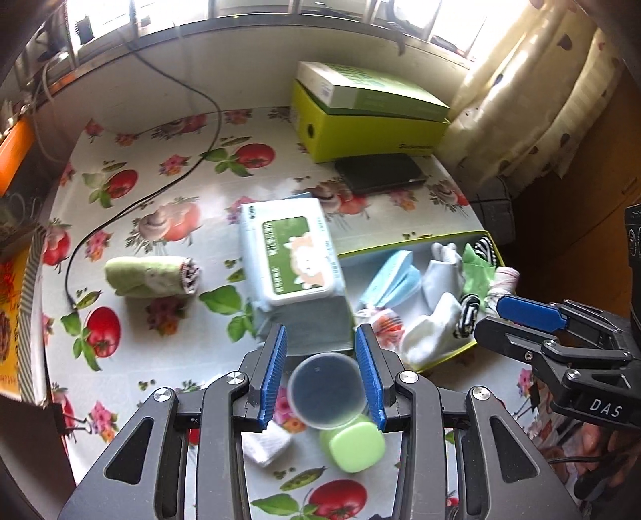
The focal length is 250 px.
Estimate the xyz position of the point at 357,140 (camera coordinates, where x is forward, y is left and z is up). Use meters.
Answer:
(0.358, -0.064, 0.209)

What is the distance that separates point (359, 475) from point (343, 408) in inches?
4.58

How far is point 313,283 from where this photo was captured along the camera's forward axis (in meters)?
0.220

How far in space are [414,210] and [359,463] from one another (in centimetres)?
35.9

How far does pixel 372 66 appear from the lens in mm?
362

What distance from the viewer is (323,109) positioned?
29.8cm

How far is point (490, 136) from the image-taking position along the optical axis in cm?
38.0

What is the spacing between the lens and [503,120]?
0.334m

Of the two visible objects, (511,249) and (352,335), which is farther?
(511,249)

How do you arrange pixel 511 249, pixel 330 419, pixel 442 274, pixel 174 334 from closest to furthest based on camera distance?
pixel 330 419 → pixel 174 334 → pixel 442 274 → pixel 511 249

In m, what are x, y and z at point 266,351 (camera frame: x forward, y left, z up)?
(0.097, 0.022, -0.035)

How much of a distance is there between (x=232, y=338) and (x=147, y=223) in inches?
8.26

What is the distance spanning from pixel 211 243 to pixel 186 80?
0.327 meters

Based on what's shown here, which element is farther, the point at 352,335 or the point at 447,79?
the point at 447,79

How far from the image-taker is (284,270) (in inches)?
8.74

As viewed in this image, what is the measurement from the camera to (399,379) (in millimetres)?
77

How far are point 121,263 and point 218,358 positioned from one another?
151 millimetres

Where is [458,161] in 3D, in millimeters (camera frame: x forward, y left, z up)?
(443, -307, 237)

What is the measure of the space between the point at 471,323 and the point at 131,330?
1.423ft

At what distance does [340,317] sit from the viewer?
23.5 centimetres

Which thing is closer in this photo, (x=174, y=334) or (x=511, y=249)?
(x=174, y=334)

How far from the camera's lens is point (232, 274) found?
280 millimetres

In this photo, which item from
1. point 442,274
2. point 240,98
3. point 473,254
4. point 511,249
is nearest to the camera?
point 442,274
